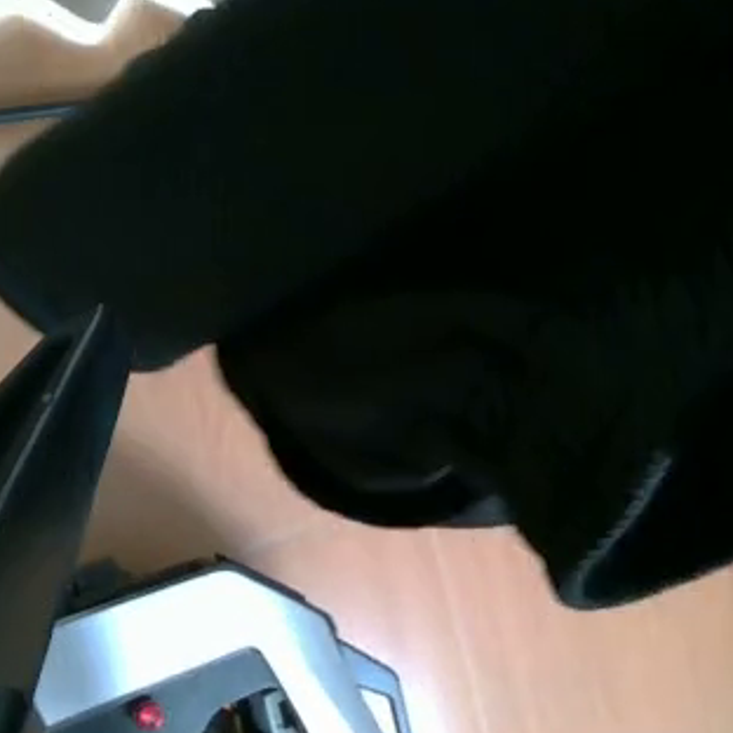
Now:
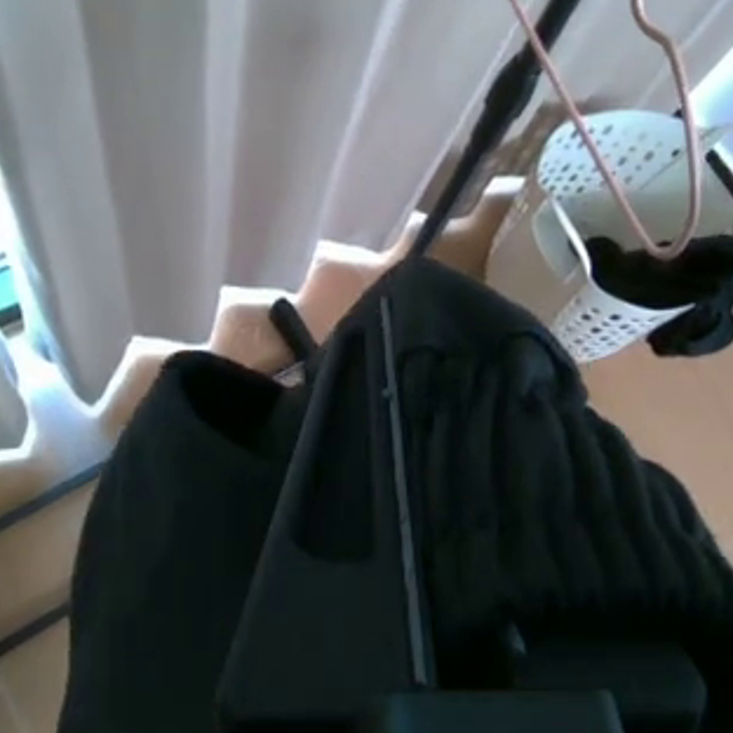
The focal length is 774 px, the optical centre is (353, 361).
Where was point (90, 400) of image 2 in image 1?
out of view
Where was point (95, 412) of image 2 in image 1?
out of view
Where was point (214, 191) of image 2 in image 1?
out of view
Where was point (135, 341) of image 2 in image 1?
out of view
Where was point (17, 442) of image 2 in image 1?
out of view
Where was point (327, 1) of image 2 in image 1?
out of view
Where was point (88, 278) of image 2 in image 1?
out of view
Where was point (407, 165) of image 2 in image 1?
out of view
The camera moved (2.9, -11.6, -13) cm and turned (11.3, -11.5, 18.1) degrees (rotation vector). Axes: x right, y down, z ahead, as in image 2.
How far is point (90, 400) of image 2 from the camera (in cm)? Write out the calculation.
Match in image 1: out of view, so can't triangulate
Depth by eye: about 121.7 cm
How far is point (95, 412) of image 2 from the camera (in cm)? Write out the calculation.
Match in image 1: out of view, so can't triangulate
Depth by eye: about 127.0 cm
